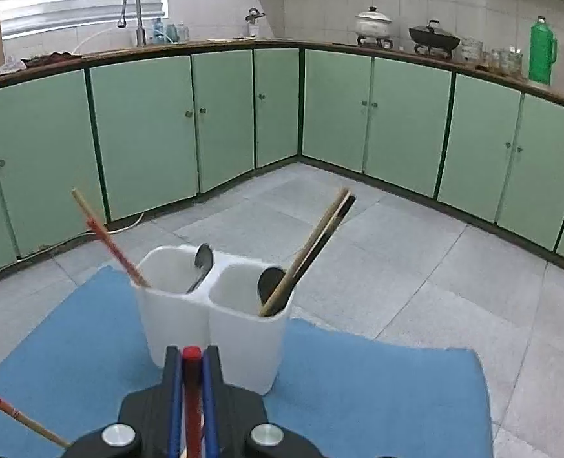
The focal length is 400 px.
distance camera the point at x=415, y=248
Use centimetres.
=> 171.4cm or so.
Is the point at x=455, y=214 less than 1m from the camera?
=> No.
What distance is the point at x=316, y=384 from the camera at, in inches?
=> The depth is 16.2in.
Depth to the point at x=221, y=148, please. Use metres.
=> Close to 1.983m.
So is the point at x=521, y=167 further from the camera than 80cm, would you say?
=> Yes.
